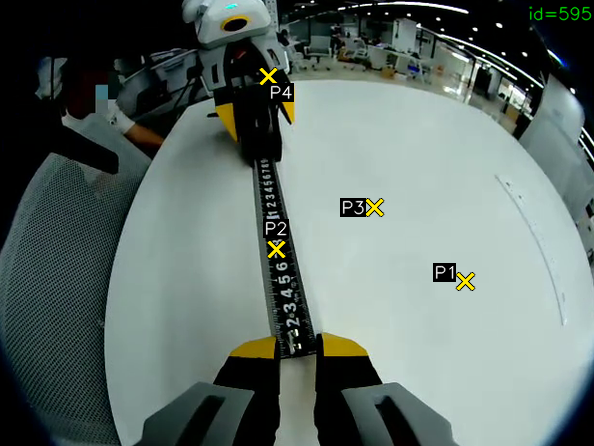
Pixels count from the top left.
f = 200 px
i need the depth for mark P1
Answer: approx. 0.134 m
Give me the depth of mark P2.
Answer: approx. 0.153 m
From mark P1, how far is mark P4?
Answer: approx. 0.297 m
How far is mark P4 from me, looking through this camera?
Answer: approx. 0.194 m
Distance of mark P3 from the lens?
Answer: approx. 0.186 m
